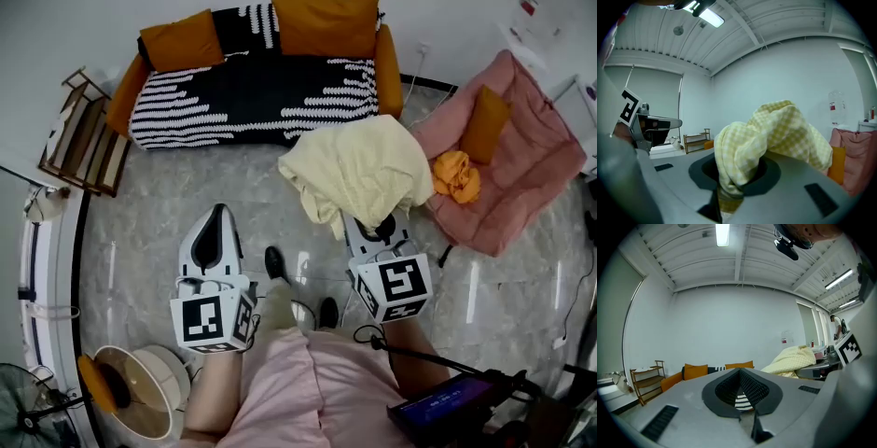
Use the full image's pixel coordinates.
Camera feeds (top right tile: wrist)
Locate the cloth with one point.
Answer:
[772,131]

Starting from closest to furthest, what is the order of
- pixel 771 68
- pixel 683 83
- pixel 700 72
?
pixel 771 68 → pixel 683 83 → pixel 700 72

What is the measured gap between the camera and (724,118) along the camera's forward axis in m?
1.764

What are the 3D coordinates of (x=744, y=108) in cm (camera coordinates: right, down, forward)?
(15.2, -7.7, 141.7)

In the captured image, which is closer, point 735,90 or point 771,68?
point 771,68

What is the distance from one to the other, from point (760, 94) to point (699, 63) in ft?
6.493

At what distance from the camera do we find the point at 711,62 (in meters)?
1.625

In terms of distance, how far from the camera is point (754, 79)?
4.203 feet

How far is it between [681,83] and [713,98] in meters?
1.071

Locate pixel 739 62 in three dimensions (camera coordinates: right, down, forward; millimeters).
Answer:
(47, -1309, 1523)

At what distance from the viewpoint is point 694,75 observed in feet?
5.494

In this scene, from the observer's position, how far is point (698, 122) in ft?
5.682

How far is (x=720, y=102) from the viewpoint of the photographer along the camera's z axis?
6.152ft

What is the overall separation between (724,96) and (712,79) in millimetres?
964

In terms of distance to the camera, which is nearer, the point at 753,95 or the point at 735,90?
the point at 753,95

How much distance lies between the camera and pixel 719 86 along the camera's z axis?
6.331 ft

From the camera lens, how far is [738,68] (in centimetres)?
153.4

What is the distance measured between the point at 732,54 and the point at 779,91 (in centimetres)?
152.1
